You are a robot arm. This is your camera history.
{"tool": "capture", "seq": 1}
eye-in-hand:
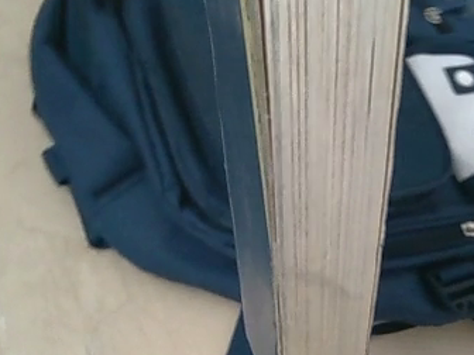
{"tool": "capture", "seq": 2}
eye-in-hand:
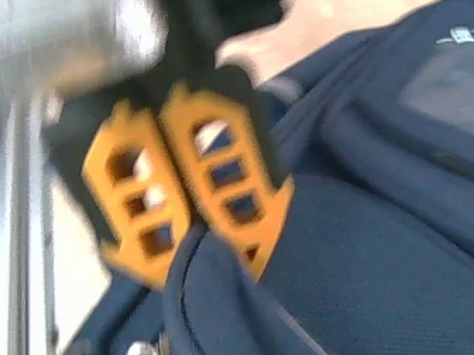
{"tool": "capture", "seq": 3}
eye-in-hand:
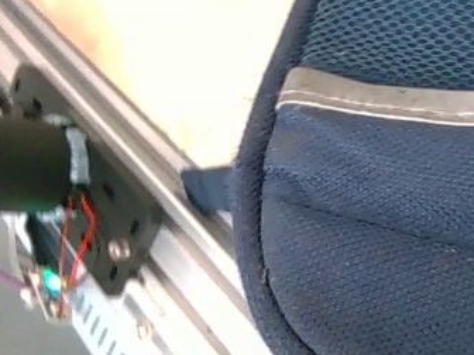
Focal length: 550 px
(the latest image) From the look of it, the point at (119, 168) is 35.7 centimetres from the camera.
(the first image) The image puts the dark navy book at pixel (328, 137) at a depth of 5.3 centimetres.
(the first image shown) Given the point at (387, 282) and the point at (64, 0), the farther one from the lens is the point at (64, 0).
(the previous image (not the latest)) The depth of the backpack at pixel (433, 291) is 21.4 centimetres.
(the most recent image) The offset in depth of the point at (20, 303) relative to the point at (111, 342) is 8.6 centimetres.
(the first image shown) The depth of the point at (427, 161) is 34.0 centimetres.
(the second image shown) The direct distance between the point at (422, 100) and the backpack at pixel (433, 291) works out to 10.9 centimetres.
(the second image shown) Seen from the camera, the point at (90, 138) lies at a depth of 13.9 centimetres.
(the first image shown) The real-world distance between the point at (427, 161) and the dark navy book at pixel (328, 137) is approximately 30.9 centimetres.
